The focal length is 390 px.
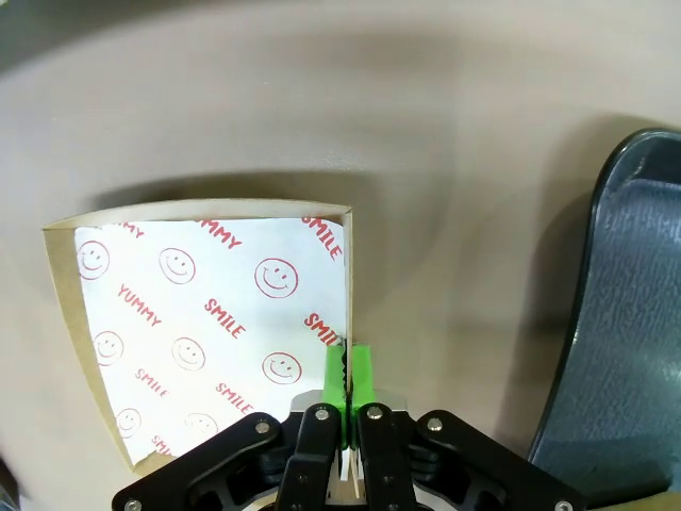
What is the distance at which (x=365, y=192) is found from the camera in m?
0.134

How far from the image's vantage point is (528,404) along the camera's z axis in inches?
6.23

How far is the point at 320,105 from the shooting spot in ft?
0.404

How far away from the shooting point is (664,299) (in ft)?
0.426

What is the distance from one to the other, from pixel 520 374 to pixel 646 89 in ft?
0.428

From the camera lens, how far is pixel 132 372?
16.5 cm

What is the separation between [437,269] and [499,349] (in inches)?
1.80

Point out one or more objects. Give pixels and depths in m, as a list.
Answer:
- empty paper-lined box (214, 320): 0.155 m

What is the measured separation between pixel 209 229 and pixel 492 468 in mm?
121

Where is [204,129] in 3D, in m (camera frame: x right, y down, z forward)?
(-0.051, -0.049, 0.129)

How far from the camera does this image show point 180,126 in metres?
0.129

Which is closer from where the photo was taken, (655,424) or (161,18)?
(161,18)

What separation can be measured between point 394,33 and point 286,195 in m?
0.069

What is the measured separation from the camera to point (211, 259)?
144mm

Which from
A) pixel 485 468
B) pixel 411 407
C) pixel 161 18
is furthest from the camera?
pixel 411 407

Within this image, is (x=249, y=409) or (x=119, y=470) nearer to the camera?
(x=249, y=409)

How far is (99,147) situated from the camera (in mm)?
134

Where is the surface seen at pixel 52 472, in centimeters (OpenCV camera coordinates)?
(-26.9, 19.0, 24.2)
